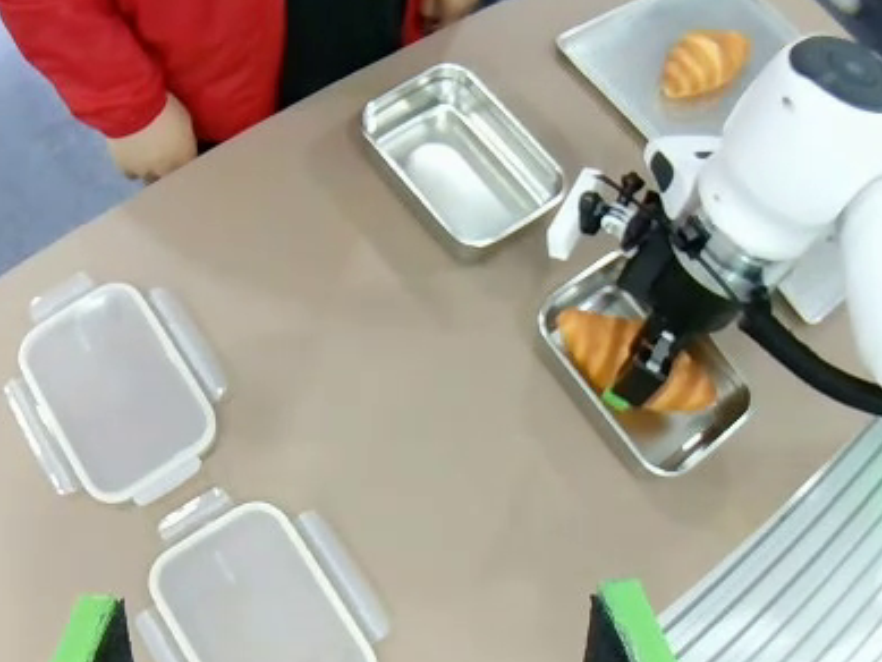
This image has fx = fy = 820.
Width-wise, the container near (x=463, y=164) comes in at 18.1 cm.
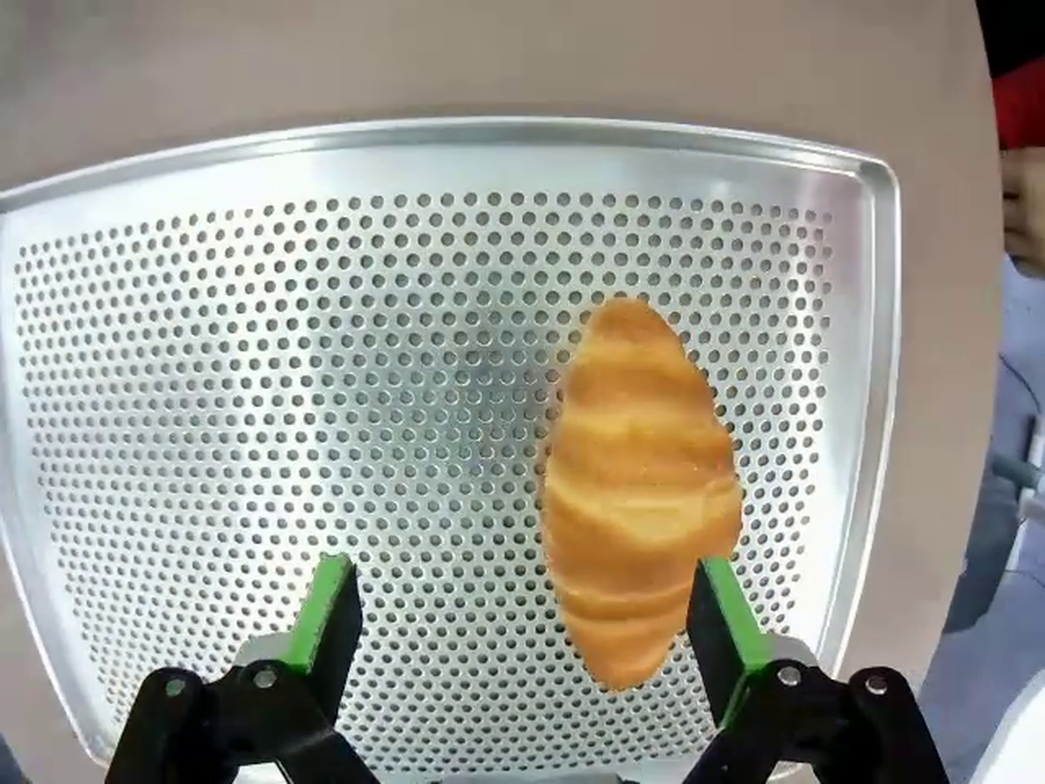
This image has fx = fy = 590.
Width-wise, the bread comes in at 6.5 cm.
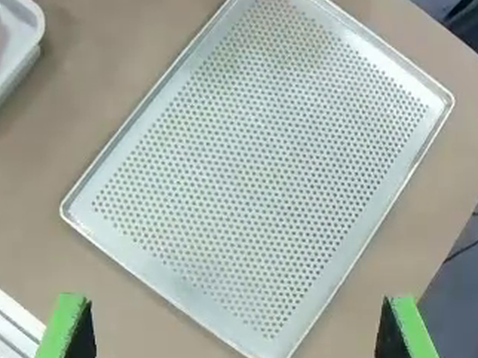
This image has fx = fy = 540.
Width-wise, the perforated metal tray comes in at 30.7 cm.
